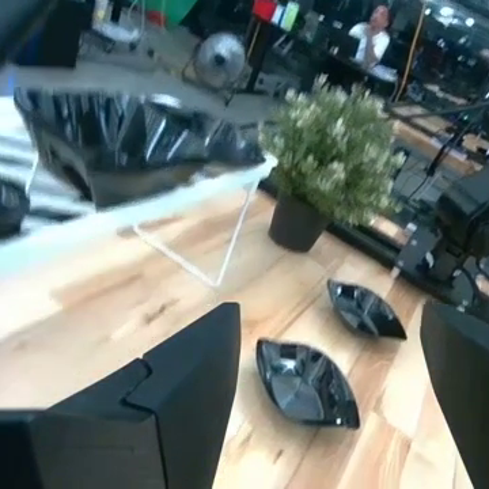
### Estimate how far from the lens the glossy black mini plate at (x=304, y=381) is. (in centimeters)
38.3

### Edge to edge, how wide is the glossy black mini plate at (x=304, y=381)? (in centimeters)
8.0

